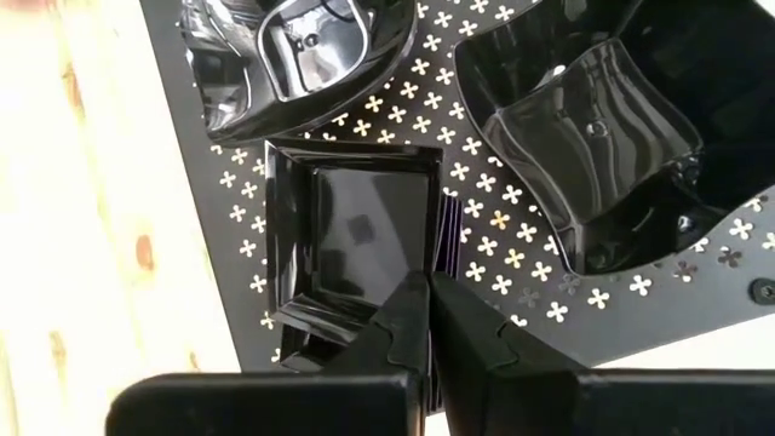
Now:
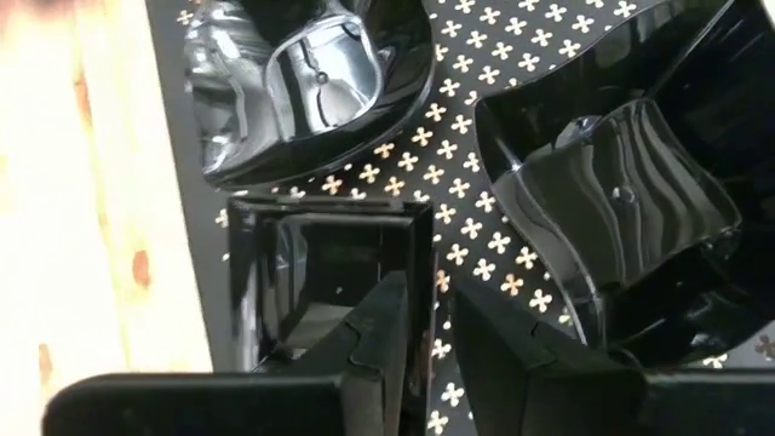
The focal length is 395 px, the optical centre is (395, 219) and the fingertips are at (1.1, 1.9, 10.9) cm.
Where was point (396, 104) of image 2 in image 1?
[382, 57]
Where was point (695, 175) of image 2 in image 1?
[661, 107]
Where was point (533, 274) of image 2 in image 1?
[518, 209]
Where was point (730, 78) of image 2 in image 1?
[686, 14]
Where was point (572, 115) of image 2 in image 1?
[547, 63]
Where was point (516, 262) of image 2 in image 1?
[502, 199]
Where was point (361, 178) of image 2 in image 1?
[355, 132]
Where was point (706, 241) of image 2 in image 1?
[673, 166]
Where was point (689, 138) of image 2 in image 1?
[655, 75]
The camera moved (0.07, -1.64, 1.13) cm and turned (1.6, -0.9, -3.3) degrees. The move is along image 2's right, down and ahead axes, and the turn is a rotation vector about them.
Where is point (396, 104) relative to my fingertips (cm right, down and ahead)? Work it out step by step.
Match in image 1: (382, 57)
Lens distortion: small
Without the rotation = (382, 57) rotated by (-1.6, 0.9, 3.3) degrees = (397, 69)
Shift in y = 69 − 104 = -35 px
Pixels from centre = 69 − 219 = -150 px
Depth = (focal length × move down − pixels from centre × move ahead) / shift = (395 × (-1.64) − (-150) × 1.13) / (-35) = (-647.8 − (-169.5)) / (-35) = -478.3 / (-35) = 13.7 cm
Right of the camera = (x − centre x) × depth / focal length = (396 − 395) × 13.7 / 395 = 0.0 cm
Down from the camera = (y − centre y) × depth / focal length = (104 − 219) × 13.7 / 395 = -4.0 cm
Offset = (right, down, depth) − fingertips = (0.0, -4.0, 13.7) − (1.1, 1.9, 10.9) = (-1.1, -5.9, 2.8) cm
Would closing now pinch that exact spot? no
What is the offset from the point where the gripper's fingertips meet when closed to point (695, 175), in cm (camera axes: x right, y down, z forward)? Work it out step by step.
Match in image 1: (661, 107)
Lens distortion: small
Without the rotation = (661, 107) rotated by (-1.6, 0.9, 3.3) degrees = (674, 133)
Shift in y = 133 − 175 = -42 px
Pixels from centre = 133 − 219 = -86 px
Depth = (focal length × move down − pixels from centre × move ahead) / shift = (395 × (-1.64) − (-86) × 1.13) / (-42) = (-647.8 − (-97.18)) / (-42) = -550.62 / (-42) = 13.1 cm
Right of the camera ≈ 10.1 cm
Down from the camera ≈ -1.5 cm
Offset = (right, down, depth) − fingertips = (10.1, -1.5, 13.1) − (1.1, 1.9, 10.9) = (9.0, -3.4, 2.2) cm
Would closing now pinch that exact spot? no
